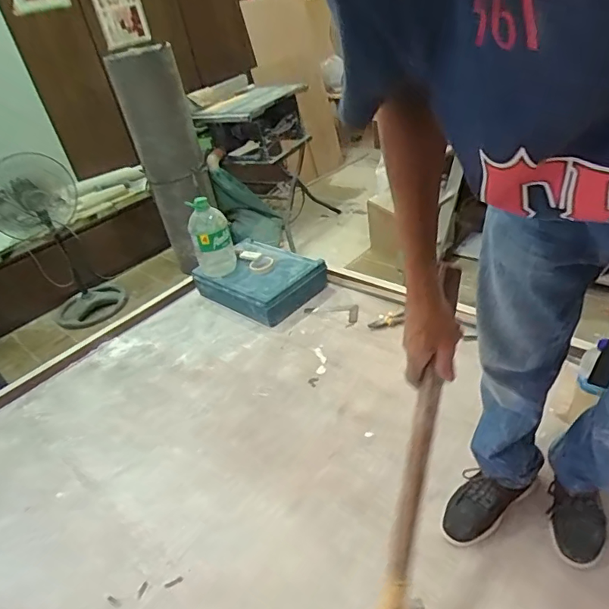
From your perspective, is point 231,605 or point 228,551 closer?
point 231,605

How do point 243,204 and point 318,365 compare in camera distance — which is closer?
point 318,365

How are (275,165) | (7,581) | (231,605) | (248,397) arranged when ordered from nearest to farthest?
1. (231,605)
2. (7,581)
3. (248,397)
4. (275,165)

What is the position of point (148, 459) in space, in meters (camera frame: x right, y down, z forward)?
(-0.438, 0.436, 1.307)

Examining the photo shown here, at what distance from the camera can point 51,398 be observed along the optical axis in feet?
5.034

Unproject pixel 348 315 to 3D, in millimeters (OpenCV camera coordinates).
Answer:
(163, 41, 1742)

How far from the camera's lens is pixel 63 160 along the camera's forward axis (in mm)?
2435

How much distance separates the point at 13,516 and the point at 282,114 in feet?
7.412

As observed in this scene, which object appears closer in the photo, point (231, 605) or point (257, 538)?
point (231, 605)

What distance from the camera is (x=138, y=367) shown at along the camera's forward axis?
1.660 meters

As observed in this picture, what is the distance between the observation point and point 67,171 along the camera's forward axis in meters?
2.340

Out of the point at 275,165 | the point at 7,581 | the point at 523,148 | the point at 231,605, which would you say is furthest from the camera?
the point at 275,165

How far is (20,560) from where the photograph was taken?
108.9cm

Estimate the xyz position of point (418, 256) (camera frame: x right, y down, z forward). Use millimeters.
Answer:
(130, -55, 532)

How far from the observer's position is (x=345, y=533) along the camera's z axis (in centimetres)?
105.6

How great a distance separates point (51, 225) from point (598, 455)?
2223 millimetres

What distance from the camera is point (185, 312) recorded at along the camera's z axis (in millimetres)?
1918

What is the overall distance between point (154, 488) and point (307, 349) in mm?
650

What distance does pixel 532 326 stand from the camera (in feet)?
2.254

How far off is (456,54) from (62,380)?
66.04 inches

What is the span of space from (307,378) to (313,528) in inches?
19.94

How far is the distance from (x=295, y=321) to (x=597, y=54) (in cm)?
156.0

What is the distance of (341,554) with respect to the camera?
3.355 feet
